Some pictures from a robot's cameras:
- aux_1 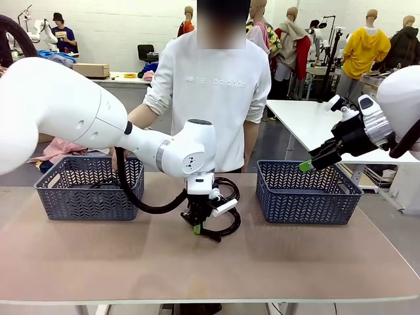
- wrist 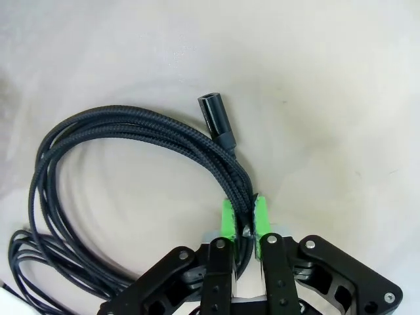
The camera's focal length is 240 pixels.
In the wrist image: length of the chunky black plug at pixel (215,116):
3.4cm
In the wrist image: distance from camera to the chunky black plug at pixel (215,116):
12.9cm
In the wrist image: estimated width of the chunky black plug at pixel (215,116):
1.2cm
